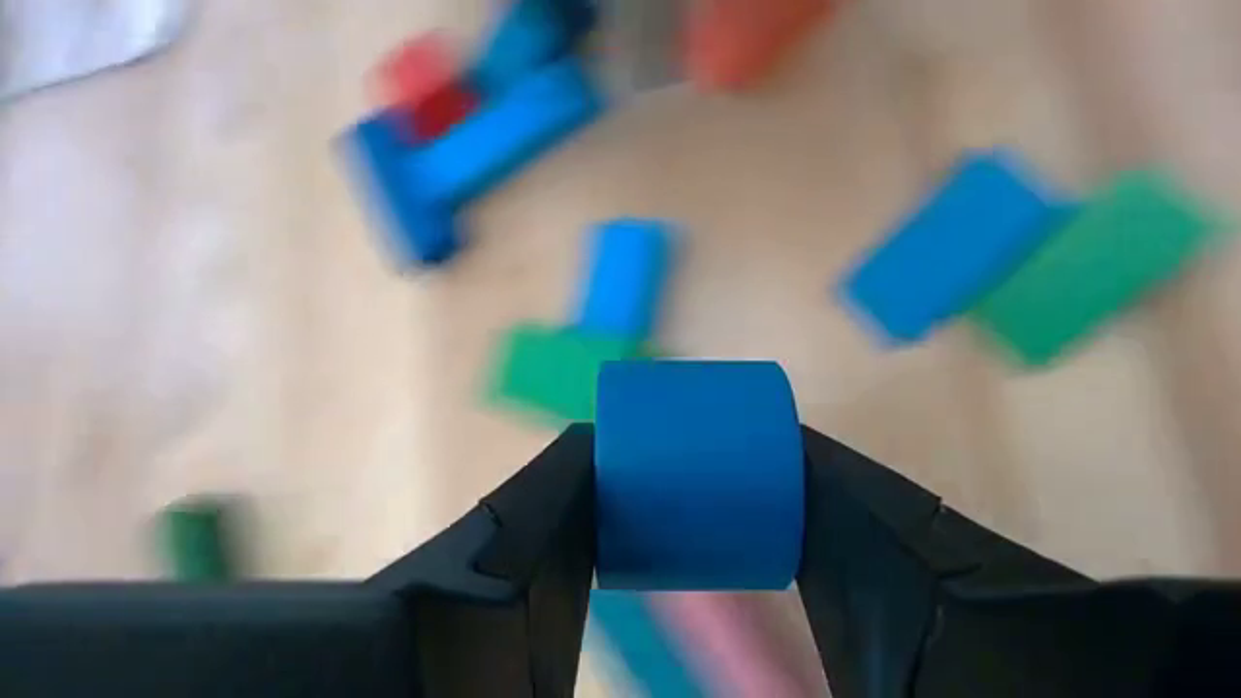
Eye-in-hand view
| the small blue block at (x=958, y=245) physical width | 3.2 cm |
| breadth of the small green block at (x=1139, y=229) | 2.7 cm |
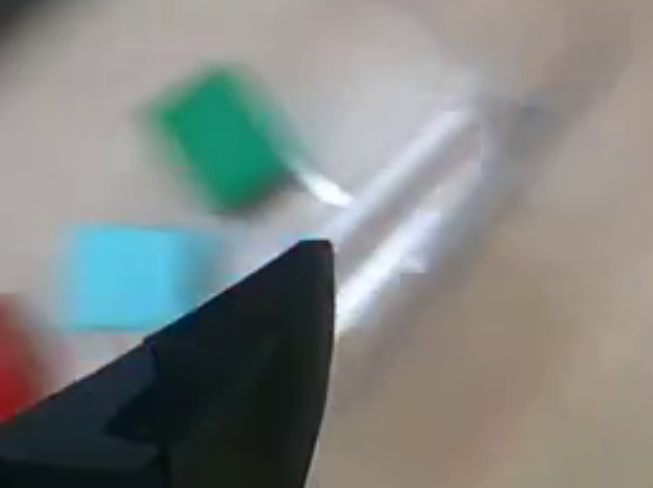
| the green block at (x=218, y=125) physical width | 3.1 cm |
